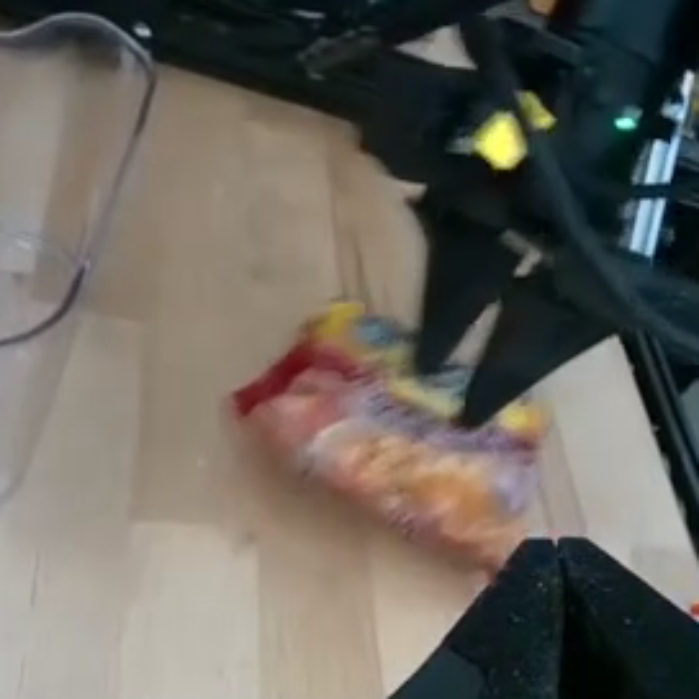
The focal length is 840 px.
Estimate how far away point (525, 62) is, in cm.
31.5
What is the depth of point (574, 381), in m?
0.493
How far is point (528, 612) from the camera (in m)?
0.081
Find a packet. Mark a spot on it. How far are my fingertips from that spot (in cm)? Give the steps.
Where the fingertips would meet: pixel (549, 571), depth ≈ 11.0 cm
Packet: pixel (402, 456), depth ≈ 34.9 cm
Ahead = object depth − fingertip depth = 34.9 − 11.0 = 23.9 cm
Right of the fingertips ≈ -3.9 cm
Down from the fingertips ≈ -0.6 cm
Total distance = √(ahead² + right² + down²) = √(23.9² + (-3.9)² + (-0.6)²) = 24.2 cm
